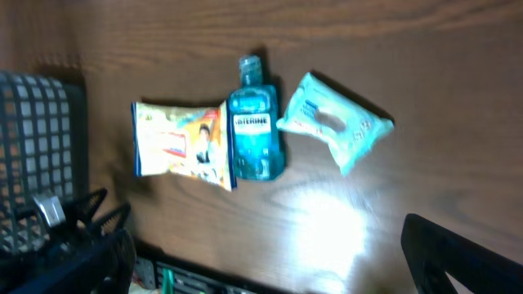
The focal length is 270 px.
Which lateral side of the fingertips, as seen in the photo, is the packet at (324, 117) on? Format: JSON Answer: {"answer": "right"}
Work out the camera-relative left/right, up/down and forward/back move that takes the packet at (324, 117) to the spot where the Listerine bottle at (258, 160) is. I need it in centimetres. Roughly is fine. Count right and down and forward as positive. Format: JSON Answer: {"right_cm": -8, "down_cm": 6, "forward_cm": 4}
